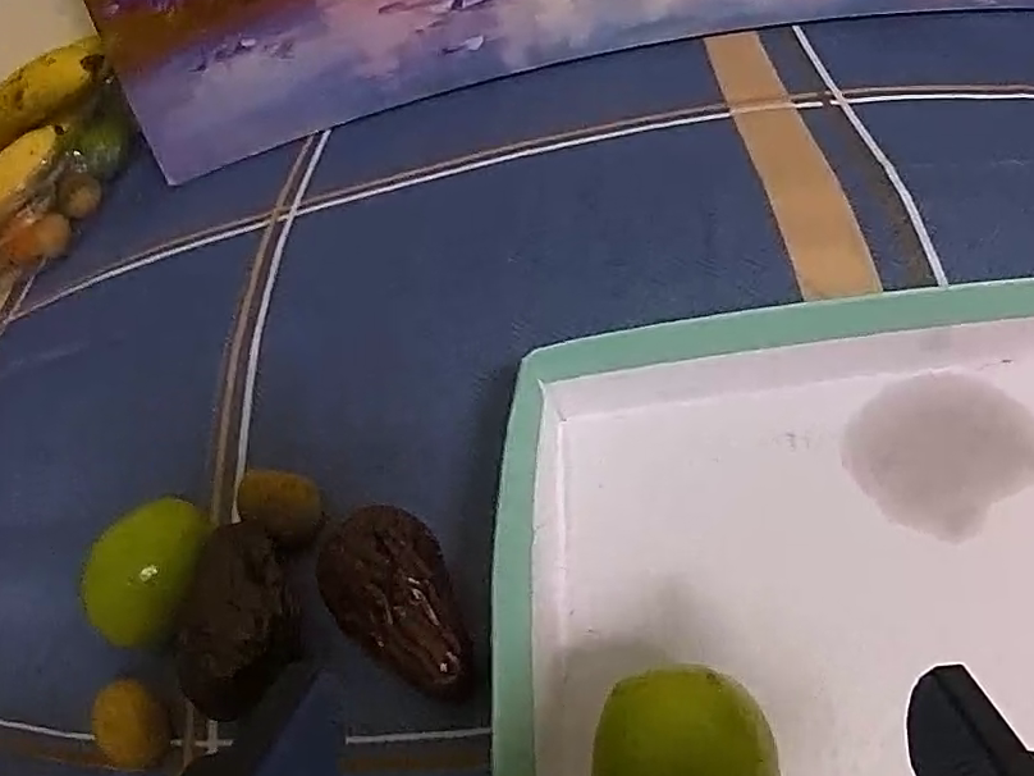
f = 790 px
nearer item, the green fruit seen at (685, 768) vs the dark wrinkled fruit seen at (385, 584): the green fruit
real length of the dark wrinkled fruit seen at (385, 584): 5.0 centimetres
